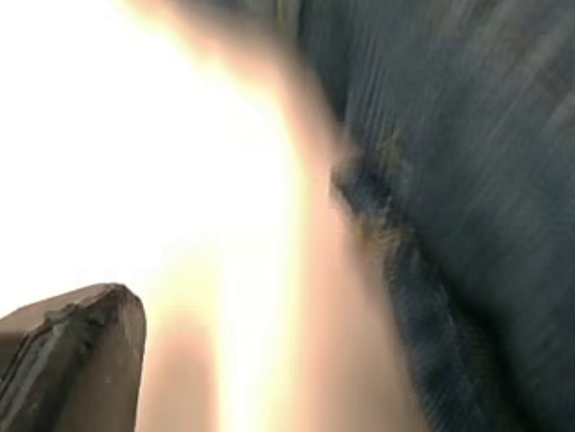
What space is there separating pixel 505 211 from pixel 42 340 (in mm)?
69

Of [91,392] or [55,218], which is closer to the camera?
[91,392]

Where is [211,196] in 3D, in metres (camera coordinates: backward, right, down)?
(-0.139, -0.014, -0.004)

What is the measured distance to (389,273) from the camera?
0.12 m

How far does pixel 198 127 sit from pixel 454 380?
66mm

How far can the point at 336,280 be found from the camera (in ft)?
0.40

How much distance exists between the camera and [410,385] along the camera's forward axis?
0.386ft

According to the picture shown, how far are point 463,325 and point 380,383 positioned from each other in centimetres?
2.1

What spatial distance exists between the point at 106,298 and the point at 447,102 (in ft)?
0.20

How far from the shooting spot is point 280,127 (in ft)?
0.42

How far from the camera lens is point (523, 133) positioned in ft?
0.36

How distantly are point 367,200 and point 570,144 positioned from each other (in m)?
0.03

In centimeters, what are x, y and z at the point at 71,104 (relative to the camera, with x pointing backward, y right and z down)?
(-14.8, -4.4, -2.3)

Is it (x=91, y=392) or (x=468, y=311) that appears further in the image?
(x=468, y=311)

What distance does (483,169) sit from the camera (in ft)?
0.36

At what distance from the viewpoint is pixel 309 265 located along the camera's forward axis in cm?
12.6

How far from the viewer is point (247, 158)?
133 mm

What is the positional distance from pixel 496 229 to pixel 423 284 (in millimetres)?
14

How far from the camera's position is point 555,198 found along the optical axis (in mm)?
107

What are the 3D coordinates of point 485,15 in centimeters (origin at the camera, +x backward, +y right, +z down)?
(-11.4, 3.2, -3.3)
